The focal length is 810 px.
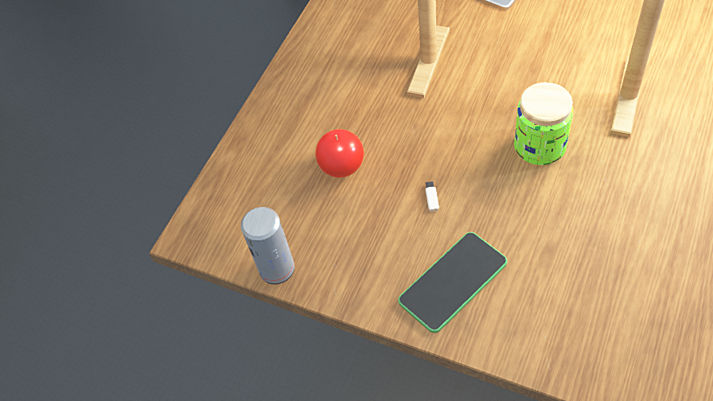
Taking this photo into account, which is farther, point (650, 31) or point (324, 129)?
point (324, 129)

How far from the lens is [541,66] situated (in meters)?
1.37

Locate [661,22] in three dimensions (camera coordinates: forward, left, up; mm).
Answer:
(1394, -525, 306)

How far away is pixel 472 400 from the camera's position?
175.2 centimetres

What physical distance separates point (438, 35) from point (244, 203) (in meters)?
0.46

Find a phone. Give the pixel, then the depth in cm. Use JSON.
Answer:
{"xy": [452, 282], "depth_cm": 114.8}

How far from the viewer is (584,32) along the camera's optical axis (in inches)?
55.08

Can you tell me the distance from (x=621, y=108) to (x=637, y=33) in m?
0.14

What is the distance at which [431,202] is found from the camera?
1.23 metres

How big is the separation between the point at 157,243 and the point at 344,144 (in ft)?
1.06

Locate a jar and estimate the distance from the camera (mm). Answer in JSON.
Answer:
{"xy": [543, 123], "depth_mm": 1170}

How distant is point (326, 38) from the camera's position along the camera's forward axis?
1453mm

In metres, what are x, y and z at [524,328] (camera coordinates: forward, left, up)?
(1.108, -0.229, -0.175)

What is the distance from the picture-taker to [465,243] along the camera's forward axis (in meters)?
1.18

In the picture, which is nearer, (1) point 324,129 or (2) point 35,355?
(1) point 324,129

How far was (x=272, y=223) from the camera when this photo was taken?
3.551 feet

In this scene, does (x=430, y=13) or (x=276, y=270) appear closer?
(x=276, y=270)

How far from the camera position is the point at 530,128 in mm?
1187

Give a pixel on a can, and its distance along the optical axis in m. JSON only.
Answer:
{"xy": [267, 245], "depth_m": 1.089}

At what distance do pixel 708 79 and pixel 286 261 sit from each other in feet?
2.45

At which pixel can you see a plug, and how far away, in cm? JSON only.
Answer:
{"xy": [431, 196], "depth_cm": 123.1}
